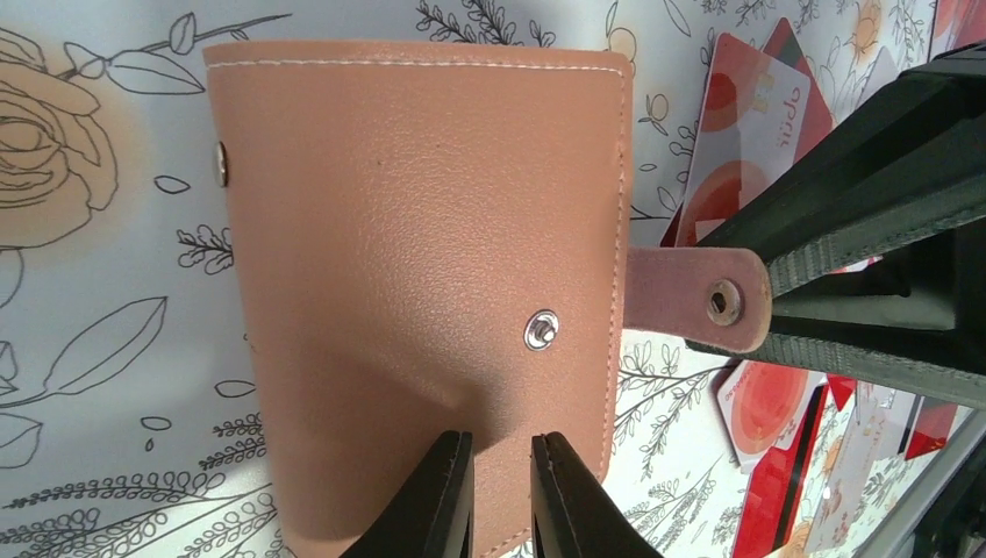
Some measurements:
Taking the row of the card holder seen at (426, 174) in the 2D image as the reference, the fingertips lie below it.
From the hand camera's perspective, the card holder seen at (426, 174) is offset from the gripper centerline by 2.1 inches up.
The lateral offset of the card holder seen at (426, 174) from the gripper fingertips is 0.5 inches to the left.
